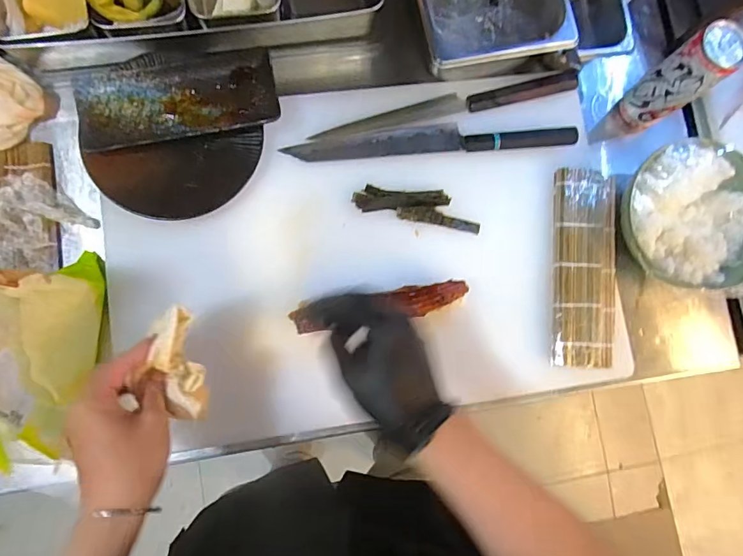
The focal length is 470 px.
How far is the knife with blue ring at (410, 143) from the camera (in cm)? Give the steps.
Opposite edges: (280, 148), (578, 130)
Real size ≈ 36.6 cm
Size in the image = √((578 − 280)² + (148 − 130)²) = 299 px
Distance from the camera = focal length × real size / size in the image = 470 × 36.6 / 299 = 57.5 cm
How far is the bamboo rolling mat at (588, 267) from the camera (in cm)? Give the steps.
Opposite edges: (585, 169), (585, 368)
Real size ≈ 24.0 cm
Size in the image = 368 − 169 = 199 px
Distance from the camera = focal length × real size / size in the image = 470 × 24.0 / 199 = 56.7 cm
